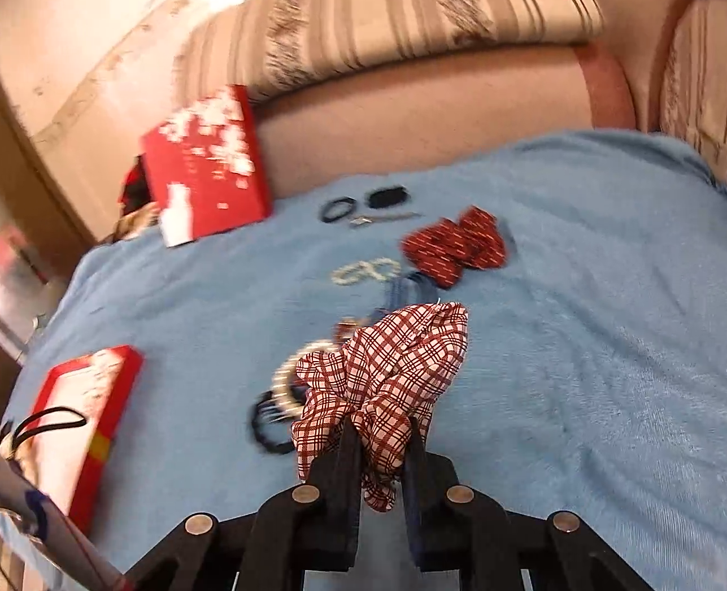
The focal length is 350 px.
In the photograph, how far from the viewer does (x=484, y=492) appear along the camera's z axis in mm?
169

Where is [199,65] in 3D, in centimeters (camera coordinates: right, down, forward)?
(-30.8, -44.2, 49.5)

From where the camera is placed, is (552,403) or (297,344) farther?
(297,344)

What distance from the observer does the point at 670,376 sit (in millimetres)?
165

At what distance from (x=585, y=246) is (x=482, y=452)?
0.214m

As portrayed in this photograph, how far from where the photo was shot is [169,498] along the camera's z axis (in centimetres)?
22.4

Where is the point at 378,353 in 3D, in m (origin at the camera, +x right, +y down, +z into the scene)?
(0.005, 0.020, 0.117)

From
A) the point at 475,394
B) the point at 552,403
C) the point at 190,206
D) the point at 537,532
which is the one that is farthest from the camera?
the point at 190,206

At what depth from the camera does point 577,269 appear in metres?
0.256

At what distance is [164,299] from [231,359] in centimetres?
20.9

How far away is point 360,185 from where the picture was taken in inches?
20.43

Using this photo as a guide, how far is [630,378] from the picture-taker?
0.179 metres

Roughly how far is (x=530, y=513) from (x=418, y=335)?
0.434 ft

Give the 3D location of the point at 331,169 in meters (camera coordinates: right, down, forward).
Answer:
(-0.056, -0.219, 0.571)

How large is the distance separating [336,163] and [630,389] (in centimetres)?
53.1

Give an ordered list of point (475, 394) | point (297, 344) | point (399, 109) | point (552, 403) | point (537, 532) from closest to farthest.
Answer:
point (537, 532), point (552, 403), point (475, 394), point (297, 344), point (399, 109)

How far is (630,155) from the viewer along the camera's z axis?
36.3 cm

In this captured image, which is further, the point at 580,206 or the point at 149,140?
the point at 149,140

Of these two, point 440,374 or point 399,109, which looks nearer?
point 440,374

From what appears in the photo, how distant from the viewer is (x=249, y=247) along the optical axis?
46.8 centimetres

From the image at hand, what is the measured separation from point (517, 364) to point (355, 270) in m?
0.188

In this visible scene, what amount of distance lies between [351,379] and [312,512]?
0.177 ft

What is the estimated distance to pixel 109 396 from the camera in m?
0.305
